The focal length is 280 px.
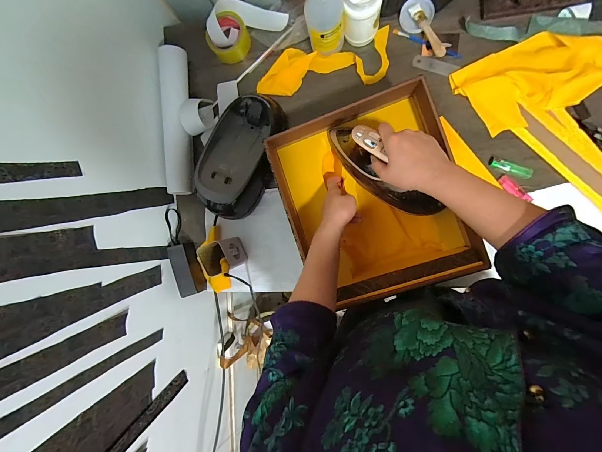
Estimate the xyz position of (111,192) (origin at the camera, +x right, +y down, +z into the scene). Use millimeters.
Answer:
(-383, -68, 563)

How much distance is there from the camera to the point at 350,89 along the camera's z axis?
669 millimetres

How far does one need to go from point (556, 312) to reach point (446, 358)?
0.13 meters

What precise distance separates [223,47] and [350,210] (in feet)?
1.71

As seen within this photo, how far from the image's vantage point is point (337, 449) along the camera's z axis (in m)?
0.22

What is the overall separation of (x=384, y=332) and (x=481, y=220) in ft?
0.59

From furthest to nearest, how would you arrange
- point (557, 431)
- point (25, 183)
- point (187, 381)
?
point (187, 381), point (25, 183), point (557, 431)

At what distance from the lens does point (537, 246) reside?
297 mm

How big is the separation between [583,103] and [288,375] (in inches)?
29.69

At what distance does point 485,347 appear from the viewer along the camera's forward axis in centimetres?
24.7

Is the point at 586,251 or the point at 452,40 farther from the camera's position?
the point at 452,40

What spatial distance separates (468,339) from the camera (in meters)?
0.26

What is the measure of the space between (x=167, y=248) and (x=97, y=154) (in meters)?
0.26

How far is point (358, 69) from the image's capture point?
65.1cm

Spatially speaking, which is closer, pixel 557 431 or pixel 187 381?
pixel 557 431

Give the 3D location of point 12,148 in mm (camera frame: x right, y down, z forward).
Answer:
(-403, -108, 390)

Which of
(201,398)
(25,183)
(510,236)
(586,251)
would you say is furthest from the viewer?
(201,398)

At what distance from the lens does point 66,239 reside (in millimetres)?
466

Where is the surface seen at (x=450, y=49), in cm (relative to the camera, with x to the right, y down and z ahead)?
(32.7, -38.6, 61.1)

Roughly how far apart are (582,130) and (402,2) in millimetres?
465

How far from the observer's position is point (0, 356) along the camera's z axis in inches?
15.03

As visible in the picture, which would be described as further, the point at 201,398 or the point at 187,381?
the point at 201,398

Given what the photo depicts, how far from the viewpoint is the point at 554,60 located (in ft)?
1.85
